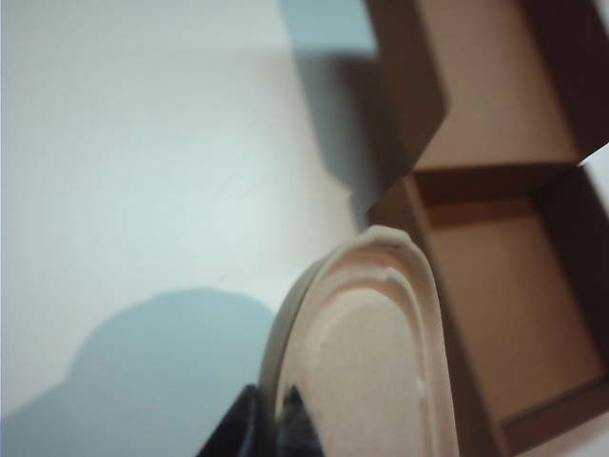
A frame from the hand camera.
point (343, 337)/point (326, 65) farther from lens: Point (326, 65)
excess range of point (66, 69) relative to point (58, 281): 0.048 m
point (343, 337) / point (66, 69) distance: 0.284 m
point (487, 156) camera depth: 0.343 m
